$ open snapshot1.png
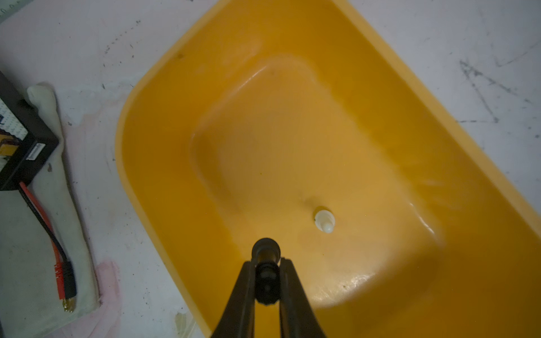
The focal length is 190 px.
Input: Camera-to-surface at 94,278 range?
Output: ~0.196 metres
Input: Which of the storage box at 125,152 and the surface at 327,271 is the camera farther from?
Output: The surface at 327,271
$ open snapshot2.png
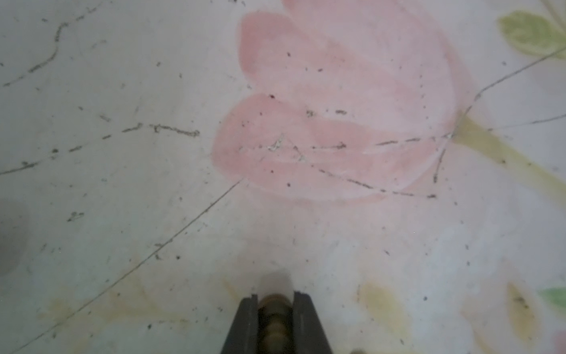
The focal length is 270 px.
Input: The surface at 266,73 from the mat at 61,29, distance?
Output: ~0.082 metres
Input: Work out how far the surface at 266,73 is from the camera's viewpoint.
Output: ~0.108 metres
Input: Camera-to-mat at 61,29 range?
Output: ~0.100 metres
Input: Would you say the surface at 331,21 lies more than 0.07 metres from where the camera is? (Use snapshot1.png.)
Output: Yes
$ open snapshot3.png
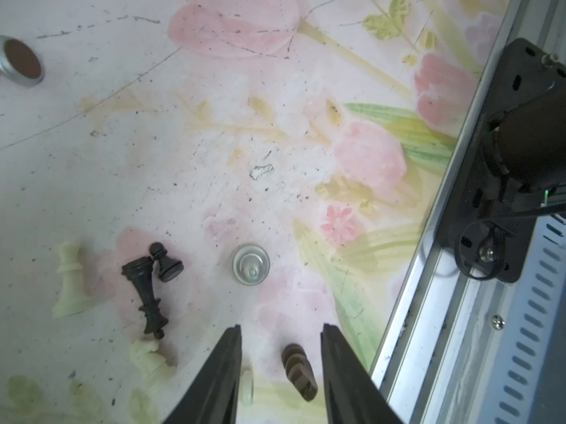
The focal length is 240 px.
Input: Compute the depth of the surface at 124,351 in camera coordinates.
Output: ~0.151 metres
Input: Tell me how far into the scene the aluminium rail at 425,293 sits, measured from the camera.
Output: ~0.187 metres
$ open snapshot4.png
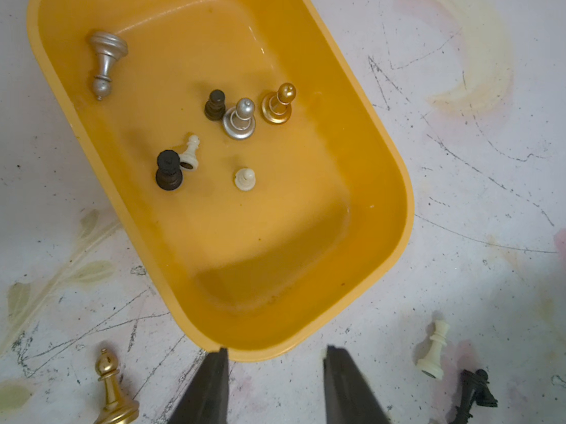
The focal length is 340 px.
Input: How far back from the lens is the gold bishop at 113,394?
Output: ~0.214 metres
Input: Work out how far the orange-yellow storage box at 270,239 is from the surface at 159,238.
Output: ~0.079 metres
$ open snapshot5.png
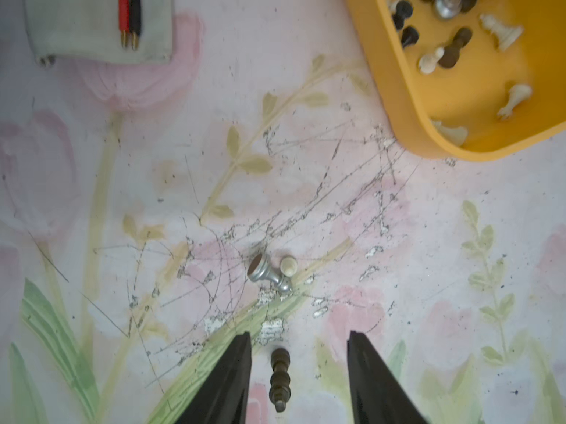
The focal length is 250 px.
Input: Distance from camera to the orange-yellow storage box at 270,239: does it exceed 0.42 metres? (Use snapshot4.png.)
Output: No
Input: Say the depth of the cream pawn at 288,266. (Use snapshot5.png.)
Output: ~0.224 metres
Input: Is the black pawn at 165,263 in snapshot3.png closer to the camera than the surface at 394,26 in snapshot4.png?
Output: Yes
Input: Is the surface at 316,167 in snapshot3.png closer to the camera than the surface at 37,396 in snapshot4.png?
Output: Yes
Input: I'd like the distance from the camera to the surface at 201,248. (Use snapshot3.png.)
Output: ~0.164 metres
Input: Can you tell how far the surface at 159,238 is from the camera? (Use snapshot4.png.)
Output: ~0.233 metres
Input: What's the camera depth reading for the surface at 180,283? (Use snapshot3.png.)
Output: ~0.160 metres
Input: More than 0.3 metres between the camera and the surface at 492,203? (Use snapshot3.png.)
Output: No
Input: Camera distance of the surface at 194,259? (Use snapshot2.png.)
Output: ~0.103 metres
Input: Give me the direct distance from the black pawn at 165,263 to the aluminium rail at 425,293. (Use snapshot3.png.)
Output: ~0.190 metres
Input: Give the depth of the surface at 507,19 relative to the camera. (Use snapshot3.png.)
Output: ~0.226 metres
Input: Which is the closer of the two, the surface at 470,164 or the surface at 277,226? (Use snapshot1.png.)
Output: The surface at 470,164
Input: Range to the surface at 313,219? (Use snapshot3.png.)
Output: ~0.179 metres
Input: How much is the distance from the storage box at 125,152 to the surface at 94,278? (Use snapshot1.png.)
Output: ~0.165 metres
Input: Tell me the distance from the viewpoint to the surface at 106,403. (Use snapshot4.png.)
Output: ~0.224 metres
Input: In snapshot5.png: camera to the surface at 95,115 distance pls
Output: ~0.225 metres
